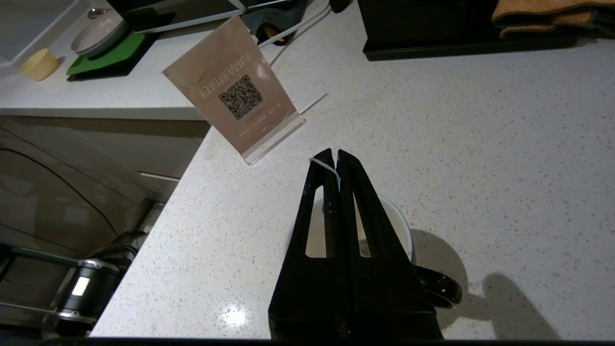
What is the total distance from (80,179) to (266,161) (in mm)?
1313

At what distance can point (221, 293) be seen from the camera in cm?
33.9

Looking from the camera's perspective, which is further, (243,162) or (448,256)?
(243,162)

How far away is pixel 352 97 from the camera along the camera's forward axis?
0.418m

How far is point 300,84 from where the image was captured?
0.474 meters

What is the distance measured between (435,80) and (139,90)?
0.616 metres

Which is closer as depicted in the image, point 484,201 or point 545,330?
point 545,330

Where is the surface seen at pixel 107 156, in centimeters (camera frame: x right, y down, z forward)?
(-74.9, -7.9, 115.9)

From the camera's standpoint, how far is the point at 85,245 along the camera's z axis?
4.640ft

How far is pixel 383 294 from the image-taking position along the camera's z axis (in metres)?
0.072

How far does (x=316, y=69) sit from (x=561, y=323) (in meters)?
0.408

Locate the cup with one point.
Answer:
(401, 223)

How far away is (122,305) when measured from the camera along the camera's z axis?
0.382 m

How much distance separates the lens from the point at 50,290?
1239mm

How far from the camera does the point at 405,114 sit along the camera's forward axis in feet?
1.213

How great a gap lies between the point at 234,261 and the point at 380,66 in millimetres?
317

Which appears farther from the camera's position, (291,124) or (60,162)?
(60,162)

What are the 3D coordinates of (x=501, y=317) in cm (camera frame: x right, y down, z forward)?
(14.6, 10.6, 23.6)
